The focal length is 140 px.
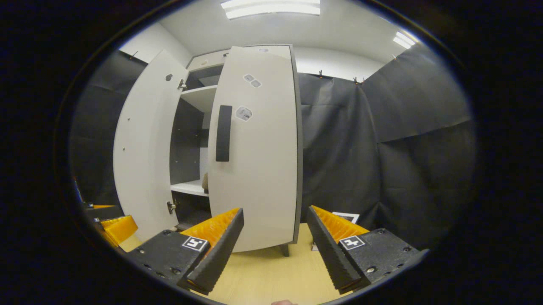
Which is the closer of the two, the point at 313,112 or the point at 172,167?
the point at 172,167

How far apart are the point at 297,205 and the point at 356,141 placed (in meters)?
0.814

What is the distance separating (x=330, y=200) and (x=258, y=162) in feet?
2.659

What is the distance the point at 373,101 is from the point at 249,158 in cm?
111.9

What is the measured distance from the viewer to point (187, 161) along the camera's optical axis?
57.2 cm

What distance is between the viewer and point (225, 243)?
0.080 metres

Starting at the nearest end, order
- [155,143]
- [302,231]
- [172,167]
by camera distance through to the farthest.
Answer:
[155,143], [172,167], [302,231]

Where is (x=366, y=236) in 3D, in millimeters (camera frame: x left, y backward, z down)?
(-67, -62, 66)

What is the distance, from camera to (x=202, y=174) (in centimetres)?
69.3

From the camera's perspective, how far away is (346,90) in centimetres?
92.0

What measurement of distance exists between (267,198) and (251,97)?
1.094ft

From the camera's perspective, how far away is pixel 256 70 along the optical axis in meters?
0.371

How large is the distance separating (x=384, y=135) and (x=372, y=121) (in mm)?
174

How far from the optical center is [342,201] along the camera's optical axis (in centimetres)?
89.6

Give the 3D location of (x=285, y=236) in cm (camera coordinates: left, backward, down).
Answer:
(-4.2, -37.0, 29.9)

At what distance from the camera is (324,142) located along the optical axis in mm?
916

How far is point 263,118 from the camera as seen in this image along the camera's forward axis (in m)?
0.370

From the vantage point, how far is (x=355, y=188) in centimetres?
88.5

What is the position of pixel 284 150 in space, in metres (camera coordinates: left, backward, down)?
(-0.036, -0.388, -0.018)

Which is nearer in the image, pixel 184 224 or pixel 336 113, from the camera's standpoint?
pixel 184 224

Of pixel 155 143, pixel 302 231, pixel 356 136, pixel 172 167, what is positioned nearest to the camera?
pixel 155 143

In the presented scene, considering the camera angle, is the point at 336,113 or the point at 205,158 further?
the point at 336,113

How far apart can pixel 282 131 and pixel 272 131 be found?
0.100ft
